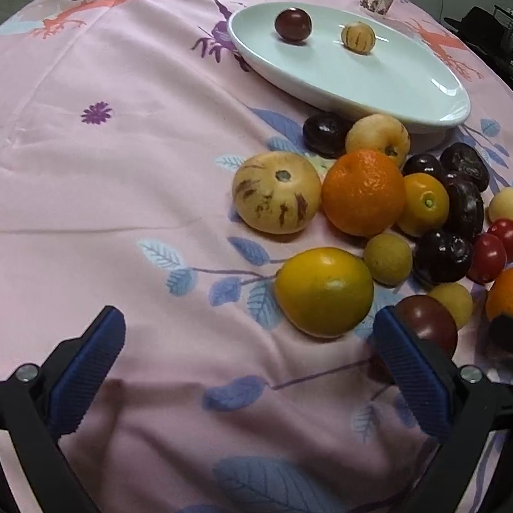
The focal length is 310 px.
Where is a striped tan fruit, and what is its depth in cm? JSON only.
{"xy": [274, 188], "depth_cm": 14.6}
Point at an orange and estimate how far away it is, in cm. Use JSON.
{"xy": [363, 188], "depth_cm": 14.4}
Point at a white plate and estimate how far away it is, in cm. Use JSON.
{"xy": [402, 80], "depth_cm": 29.1}
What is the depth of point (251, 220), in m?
0.153
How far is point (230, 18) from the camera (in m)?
0.259
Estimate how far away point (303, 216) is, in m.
0.146
